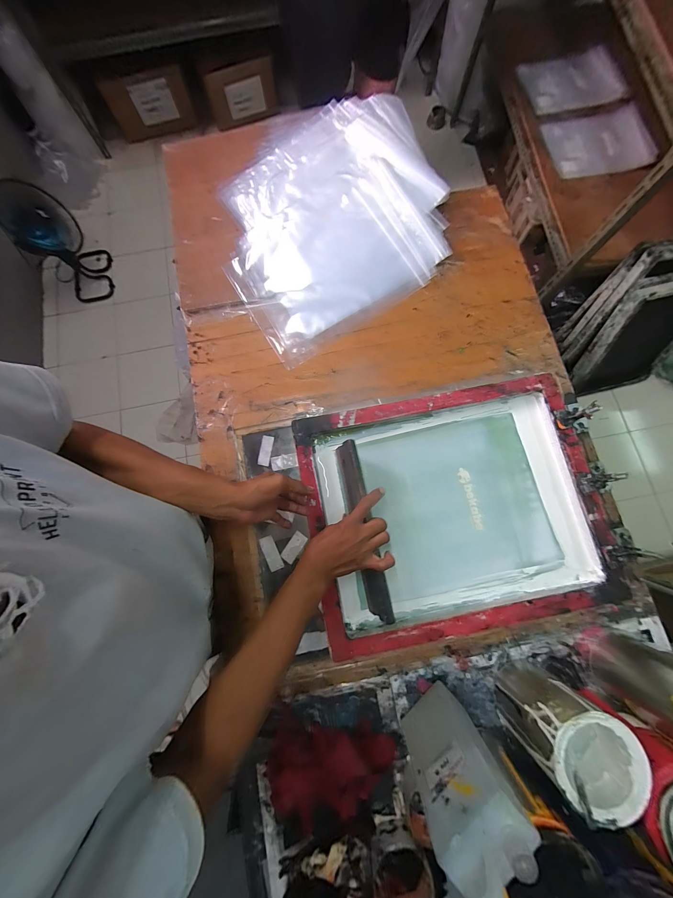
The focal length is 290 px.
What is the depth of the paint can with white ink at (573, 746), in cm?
41.3
